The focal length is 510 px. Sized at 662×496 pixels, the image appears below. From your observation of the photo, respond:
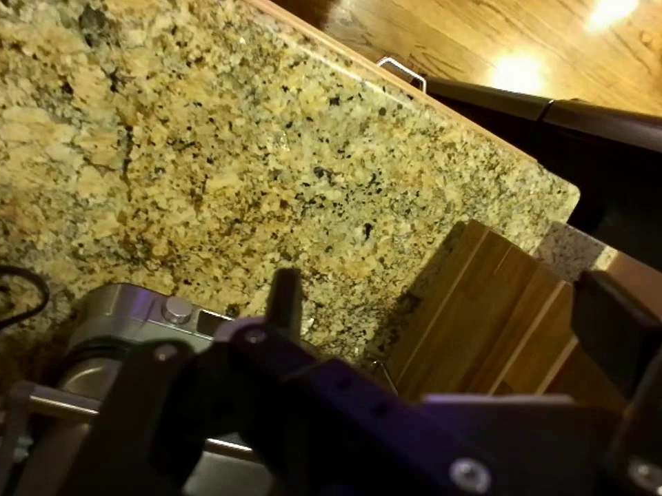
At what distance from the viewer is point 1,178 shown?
20.71 inches

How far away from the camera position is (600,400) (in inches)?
15.05

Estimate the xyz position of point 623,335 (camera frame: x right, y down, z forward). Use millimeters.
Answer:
(77, 23, 130)

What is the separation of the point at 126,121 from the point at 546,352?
0.47 meters

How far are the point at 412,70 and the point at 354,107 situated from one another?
104.3cm

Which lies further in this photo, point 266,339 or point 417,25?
point 417,25

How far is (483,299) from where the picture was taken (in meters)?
0.55

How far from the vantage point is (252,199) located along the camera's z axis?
0.58 metres

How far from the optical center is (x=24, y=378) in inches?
23.95

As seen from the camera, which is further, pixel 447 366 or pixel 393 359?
pixel 393 359

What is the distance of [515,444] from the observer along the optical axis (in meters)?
0.09

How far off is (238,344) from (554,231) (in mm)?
651

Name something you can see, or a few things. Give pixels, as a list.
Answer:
- black cord [5, 270]

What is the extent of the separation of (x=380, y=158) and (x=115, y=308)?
338 mm

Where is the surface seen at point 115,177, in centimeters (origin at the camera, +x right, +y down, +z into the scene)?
(-23.0, -7.6, 54.7)

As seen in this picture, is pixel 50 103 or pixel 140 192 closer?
pixel 50 103

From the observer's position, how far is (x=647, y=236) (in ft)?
2.11

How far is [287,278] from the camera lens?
0.15 meters
